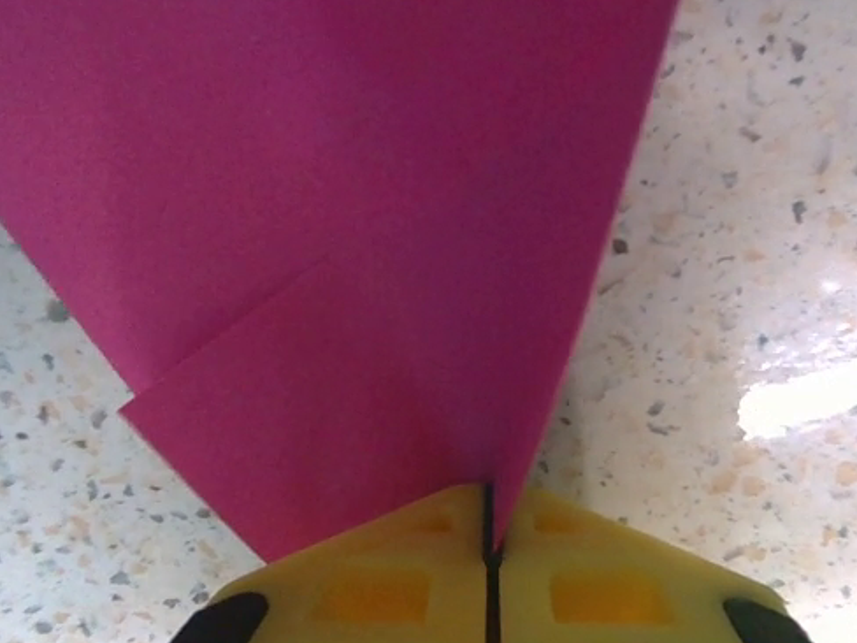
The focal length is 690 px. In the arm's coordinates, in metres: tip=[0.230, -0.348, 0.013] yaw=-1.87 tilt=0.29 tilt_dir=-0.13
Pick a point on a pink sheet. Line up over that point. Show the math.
Pink sheet: pixel (299, 113)
Going straight down, the gripper lands at: (494, 516)
Error right in the picture ≈ -0.023 m
Error up in the picture ≈ 0.056 m
Picture right, in the arm's axes = (cos(yaw), sin(yaw)) = (cos(-1.87), sin(-1.87)) = (-0.295, -0.956)
Picture up, in the arm's axes = (-sin(yaw), cos(yaw)) = (0.956, -0.295)
Move = error right × picture right + error up × picture up = -0.023 × (-0.295, -0.956) + 0.056 × (0.956, -0.295) = (0.060, 0.005) m
New position = tip + move = (0.230, -0.348) + (0.060, 0.005) = (0.290, -0.343) m
Distance to move = √(0.060² + 0.005²) = 0.060 m
Lined up before the move (within 0.02 m)? 0.060 ≥ 0.02, so no
